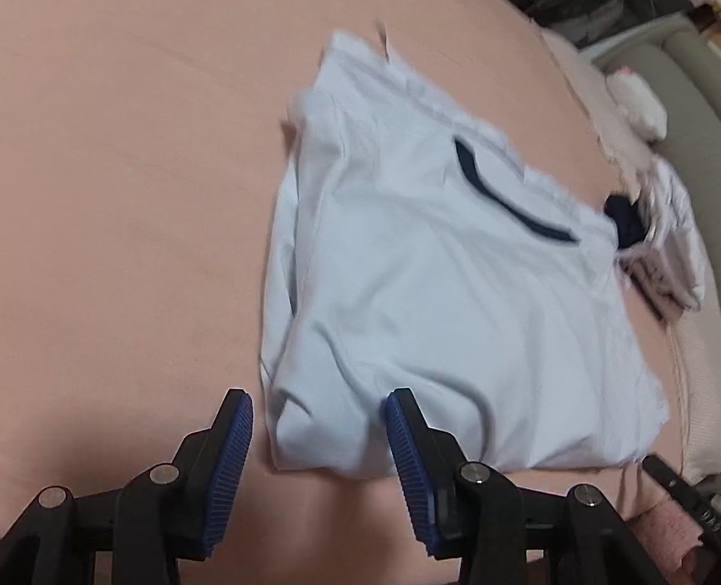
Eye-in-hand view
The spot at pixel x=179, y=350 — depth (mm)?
127 mm.

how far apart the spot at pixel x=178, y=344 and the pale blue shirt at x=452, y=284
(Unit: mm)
122 mm.

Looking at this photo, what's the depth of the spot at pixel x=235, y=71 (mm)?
192 mm.

